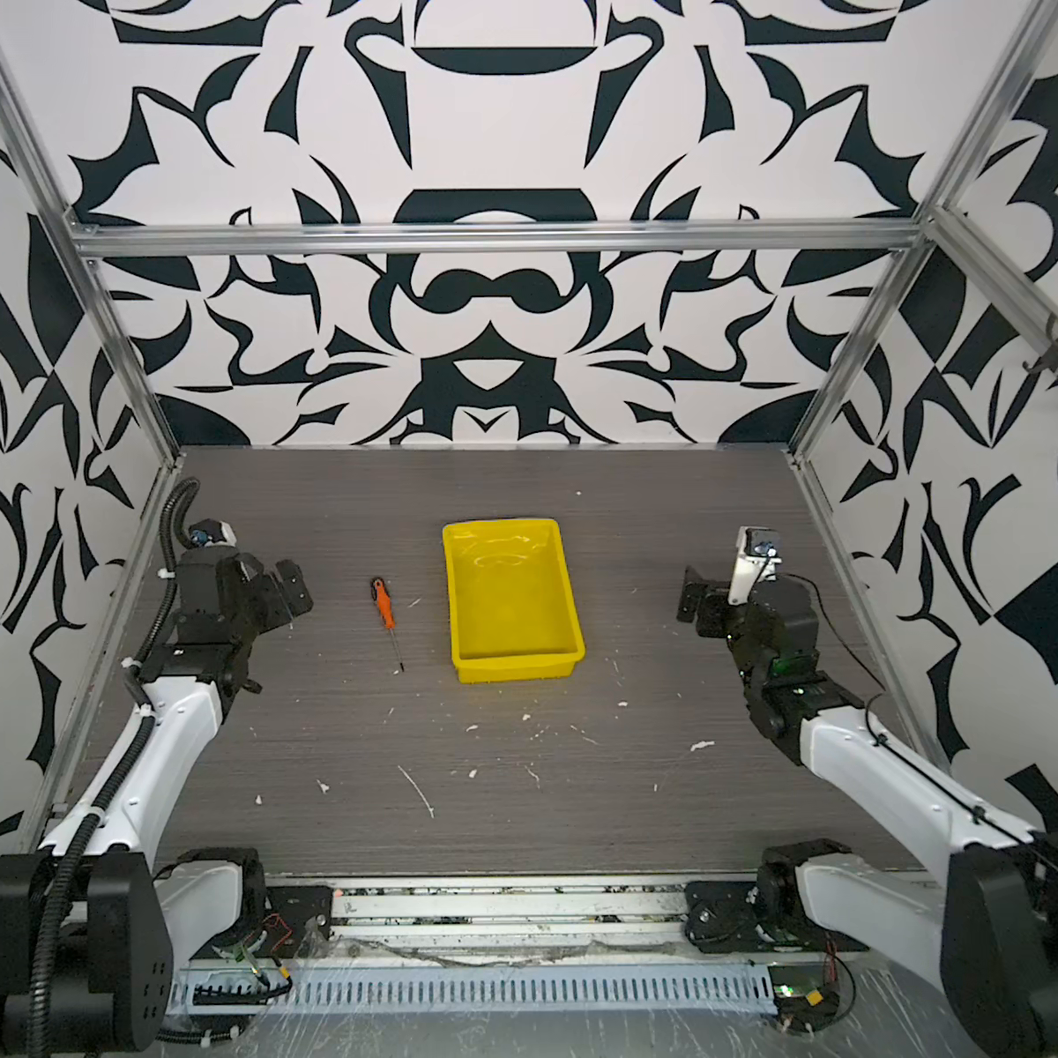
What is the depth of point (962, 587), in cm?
88.6
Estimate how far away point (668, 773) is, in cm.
86.3
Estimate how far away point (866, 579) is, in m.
1.103
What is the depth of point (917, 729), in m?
0.949
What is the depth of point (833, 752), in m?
0.578
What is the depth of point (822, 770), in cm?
59.5
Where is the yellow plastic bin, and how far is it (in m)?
(513, 606), 1.025 m
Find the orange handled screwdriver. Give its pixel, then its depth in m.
(386, 610), 1.003 m
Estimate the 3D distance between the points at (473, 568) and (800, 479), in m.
0.643
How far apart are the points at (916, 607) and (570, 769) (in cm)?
56.8
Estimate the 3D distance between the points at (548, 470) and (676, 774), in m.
0.574
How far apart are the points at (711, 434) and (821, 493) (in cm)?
22.3
